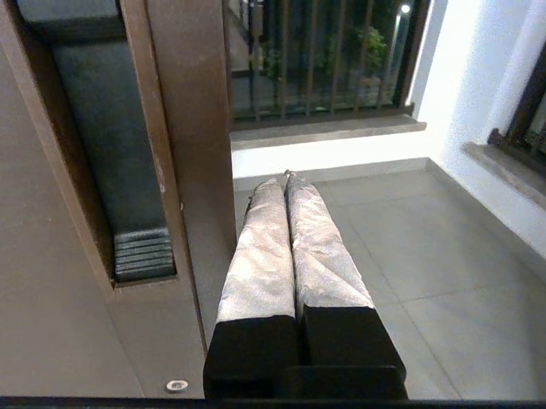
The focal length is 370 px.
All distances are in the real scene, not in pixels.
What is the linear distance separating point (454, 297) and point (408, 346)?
0.916ft

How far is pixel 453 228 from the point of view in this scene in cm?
155.9

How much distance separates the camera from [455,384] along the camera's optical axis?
1.08 meters

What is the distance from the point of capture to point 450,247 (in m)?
1.48

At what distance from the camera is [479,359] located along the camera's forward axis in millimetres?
1135

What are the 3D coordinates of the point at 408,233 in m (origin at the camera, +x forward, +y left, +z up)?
(1.529, -0.551, -0.118)

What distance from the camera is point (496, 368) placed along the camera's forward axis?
3.669 feet

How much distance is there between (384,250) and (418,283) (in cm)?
17.8

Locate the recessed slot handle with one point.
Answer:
(112, 165)

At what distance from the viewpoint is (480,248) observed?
148.0 centimetres

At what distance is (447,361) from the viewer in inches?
44.36

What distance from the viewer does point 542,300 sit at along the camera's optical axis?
1305 millimetres

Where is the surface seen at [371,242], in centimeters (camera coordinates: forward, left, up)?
(149.2, -39.3, -15.2)
